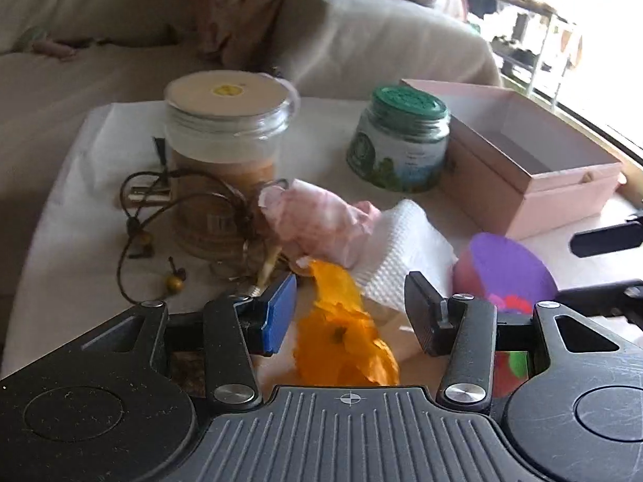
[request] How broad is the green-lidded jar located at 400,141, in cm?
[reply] 7.6 cm.
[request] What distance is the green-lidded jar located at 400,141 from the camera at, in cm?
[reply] 29.9 cm.
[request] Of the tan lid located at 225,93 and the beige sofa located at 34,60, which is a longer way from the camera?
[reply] The beige sofa.
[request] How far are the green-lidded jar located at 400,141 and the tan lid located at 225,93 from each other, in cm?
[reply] 14.2 cm.
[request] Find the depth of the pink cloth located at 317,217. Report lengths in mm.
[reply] 212 mm.
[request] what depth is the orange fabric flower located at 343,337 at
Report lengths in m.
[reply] 0.144 m.
